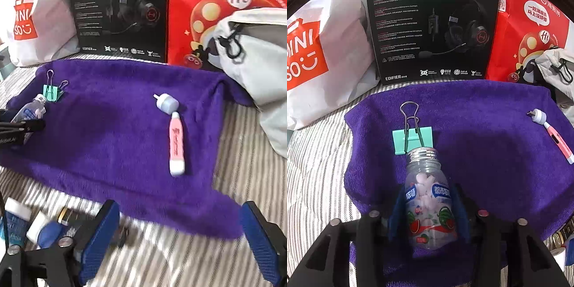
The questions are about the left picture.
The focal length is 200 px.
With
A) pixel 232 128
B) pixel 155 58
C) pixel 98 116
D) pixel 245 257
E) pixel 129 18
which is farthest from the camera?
pixel 155 58

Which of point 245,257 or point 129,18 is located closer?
point 245,257

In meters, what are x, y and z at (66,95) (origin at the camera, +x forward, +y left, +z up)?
(0.315, 0.137, 0.082)

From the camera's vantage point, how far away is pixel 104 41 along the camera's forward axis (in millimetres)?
362

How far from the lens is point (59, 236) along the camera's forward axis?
0.154m

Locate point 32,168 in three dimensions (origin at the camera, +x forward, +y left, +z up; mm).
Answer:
(200, 131, -26)

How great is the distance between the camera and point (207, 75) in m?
0.257

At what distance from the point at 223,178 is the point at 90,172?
155 millimetres

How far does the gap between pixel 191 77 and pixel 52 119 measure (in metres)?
0.222

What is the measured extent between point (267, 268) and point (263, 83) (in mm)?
186

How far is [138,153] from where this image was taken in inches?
9.10

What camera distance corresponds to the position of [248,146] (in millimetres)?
225

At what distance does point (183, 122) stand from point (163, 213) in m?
0.130

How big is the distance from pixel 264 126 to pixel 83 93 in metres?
0.284

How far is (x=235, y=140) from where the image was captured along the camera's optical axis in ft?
0.761

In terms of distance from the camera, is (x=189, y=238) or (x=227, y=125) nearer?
(x=189, y=238)

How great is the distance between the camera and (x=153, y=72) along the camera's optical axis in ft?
0.945

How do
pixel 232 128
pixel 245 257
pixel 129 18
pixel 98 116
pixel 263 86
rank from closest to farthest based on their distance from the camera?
pixel 245 257 → pixel 263 86 → pixel 232 128 → pixel 98 116 → pixel 129 18

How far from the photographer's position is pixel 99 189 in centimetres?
17.4

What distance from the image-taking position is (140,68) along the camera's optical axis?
11.50 inches

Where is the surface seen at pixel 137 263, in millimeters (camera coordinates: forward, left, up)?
(162, 10, -114)

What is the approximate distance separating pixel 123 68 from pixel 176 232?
253mm

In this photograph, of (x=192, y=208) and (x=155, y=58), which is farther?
(x=155, y=58)
